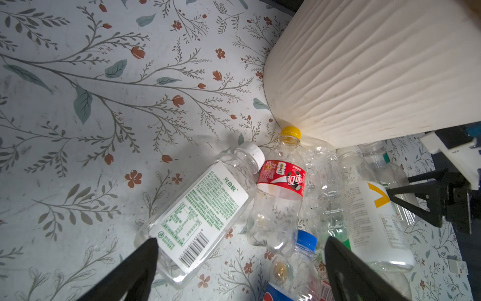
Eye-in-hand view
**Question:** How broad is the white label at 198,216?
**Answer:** 5.5 cm

